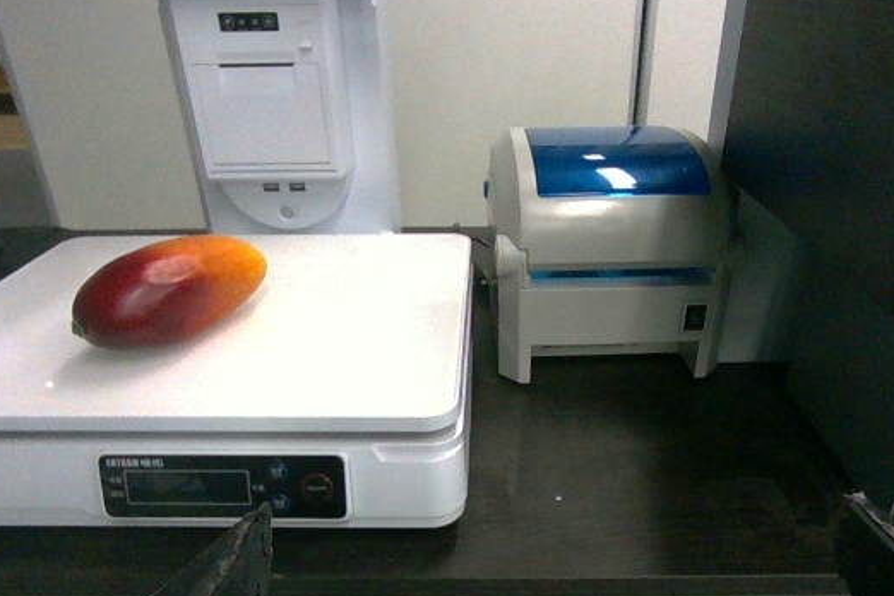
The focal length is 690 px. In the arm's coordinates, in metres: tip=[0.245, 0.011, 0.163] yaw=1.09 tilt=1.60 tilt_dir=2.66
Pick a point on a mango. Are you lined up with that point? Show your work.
Mango: pixel (165, 288)
Going straight down, the gripper lands: below the picture
Gap right in the picture ≈ -0.192 m
Gap up in the picture ≈ 0.284 m
Picture right, in the arm's axes = (cos(yaw), sin(yaw)) = (cos(1.09), sin(1.09)) = (0.462, 0.887)
Picture up, in the arm's axes = (-sin(yaw), cos(yaw)) = (-0.887, 0.462)
Move = gap right × picture right + gap up × picture up = -0.192 × (0.462, 0.887) + 0.284 × (-0.887, 0.462) = (-0.341, -0.039) m
Target = tip + move = (0.245, 0.011) + (-0.341, -0.039) = (-0.096, -0.028) m
Distance to move = √((-0.341)² + (-0.039)²) = 0.343 m
Lined up (within 0.02 m)? 0.343 ≥ 0.02, so no
